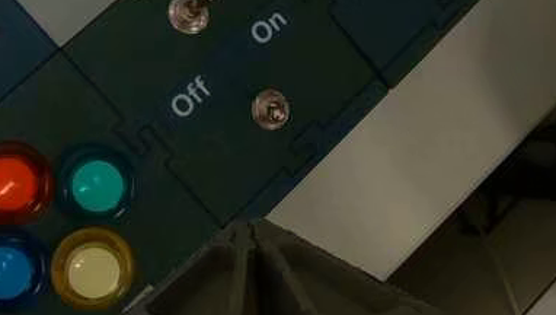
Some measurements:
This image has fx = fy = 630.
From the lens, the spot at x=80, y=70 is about 9.7 in away.
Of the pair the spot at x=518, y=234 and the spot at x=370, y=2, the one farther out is the spot at x=518, y=234.
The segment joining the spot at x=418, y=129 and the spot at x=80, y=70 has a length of 6.4 in.
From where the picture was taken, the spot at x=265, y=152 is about 10.8 in away.
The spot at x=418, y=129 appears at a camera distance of 12.3 in.
